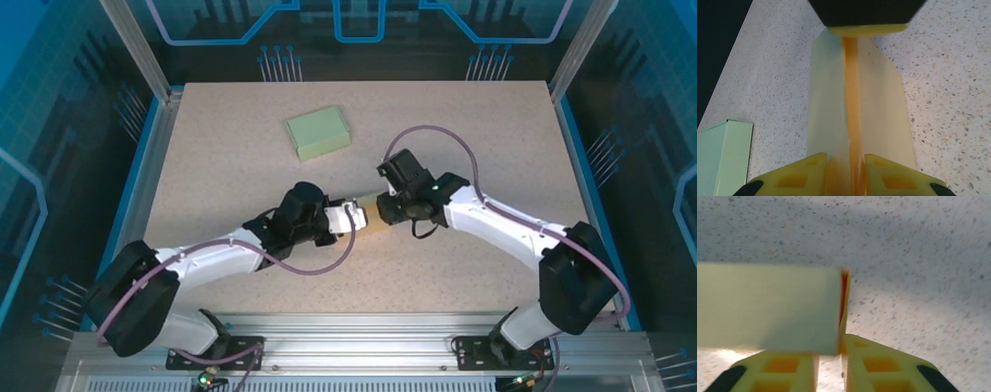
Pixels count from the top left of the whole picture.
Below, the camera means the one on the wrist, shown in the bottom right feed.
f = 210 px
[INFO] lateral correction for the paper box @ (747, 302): left
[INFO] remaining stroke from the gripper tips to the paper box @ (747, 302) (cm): 0.6
